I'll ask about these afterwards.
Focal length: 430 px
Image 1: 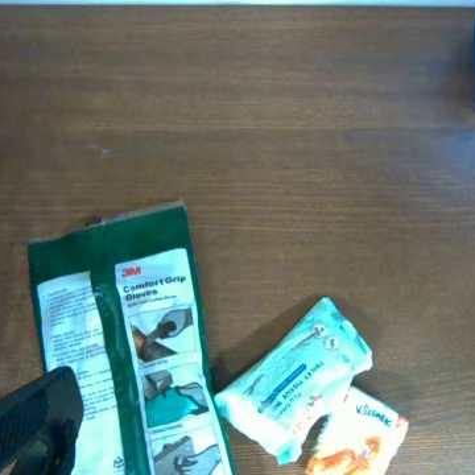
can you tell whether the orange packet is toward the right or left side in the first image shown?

Right.

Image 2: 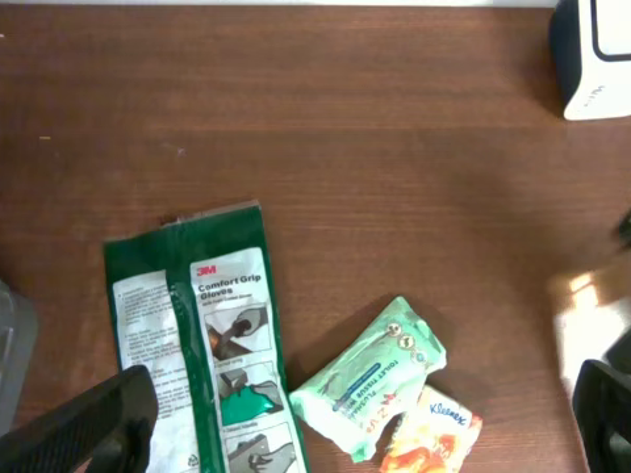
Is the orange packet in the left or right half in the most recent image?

Right.

